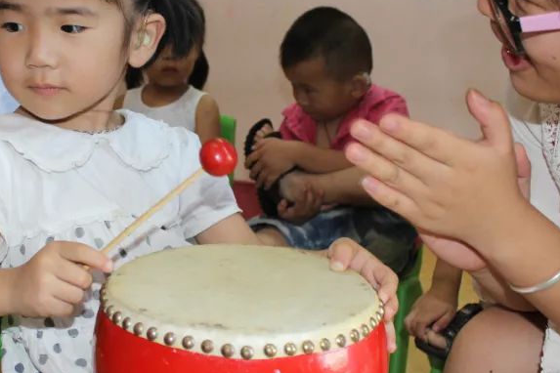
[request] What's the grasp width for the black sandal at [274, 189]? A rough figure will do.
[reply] I'd estimate 7 centimeters.
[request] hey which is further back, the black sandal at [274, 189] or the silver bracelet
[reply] the black sandal
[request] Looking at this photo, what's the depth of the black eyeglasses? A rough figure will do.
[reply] That's 103 centimeters.
